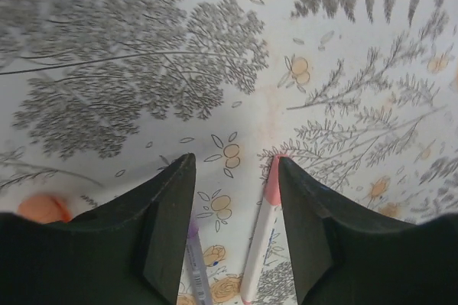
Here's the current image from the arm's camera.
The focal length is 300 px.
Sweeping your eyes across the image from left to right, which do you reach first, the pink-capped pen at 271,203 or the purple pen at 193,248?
the purple pen
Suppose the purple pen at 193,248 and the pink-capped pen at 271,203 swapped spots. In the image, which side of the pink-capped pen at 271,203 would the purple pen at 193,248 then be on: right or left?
right
